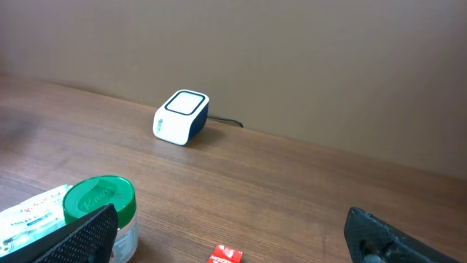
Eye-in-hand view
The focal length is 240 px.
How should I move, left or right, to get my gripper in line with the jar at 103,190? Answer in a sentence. Relative to my fingers, the jar at 103,190 is on my left.
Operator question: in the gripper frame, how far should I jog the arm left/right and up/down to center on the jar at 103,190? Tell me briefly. You'd move 135 millimeters to the left and 88 millimeters down.
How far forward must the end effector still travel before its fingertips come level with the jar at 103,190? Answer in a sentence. The axial distance from the jaws to the jar at 103,190 is 126 millimeters.
